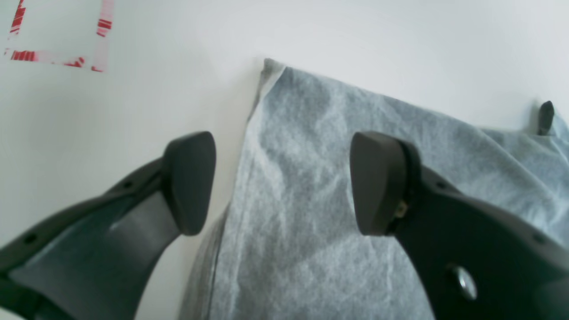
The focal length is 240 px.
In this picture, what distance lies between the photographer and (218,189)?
0.210 meters

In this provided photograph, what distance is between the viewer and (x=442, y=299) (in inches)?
2.65

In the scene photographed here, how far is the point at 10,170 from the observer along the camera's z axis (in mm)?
180

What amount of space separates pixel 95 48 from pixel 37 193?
0.407 ft

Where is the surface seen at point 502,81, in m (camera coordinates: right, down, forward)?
(0.254, -0.097, 0.283)

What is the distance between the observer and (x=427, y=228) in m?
0.072

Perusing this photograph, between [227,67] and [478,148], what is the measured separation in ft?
0.925

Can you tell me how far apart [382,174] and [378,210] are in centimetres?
1.2

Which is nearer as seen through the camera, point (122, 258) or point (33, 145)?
point (122, 258)

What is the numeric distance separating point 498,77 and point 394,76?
0.141 metres

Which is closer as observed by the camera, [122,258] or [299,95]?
[122,258]

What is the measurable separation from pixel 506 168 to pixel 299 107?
9.81 inches

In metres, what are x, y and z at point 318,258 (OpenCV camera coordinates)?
(0.027, 0.089, 0.222)

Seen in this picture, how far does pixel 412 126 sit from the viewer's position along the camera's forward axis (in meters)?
0.253

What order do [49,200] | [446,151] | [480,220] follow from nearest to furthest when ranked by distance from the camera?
[480,220], [49,200], [446,151]

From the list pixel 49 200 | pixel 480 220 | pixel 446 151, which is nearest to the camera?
pixel 480 220

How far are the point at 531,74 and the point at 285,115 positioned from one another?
0.320 meters

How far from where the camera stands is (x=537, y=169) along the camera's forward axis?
0.280 metres

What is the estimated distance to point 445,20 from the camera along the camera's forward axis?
274 mm

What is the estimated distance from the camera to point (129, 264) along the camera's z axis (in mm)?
67

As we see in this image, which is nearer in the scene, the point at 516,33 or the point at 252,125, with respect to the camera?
the point at 252,125

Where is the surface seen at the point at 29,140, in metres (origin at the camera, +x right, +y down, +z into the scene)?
(-0.202, -0.017, 0.184)

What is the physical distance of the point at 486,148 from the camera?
0.270 m
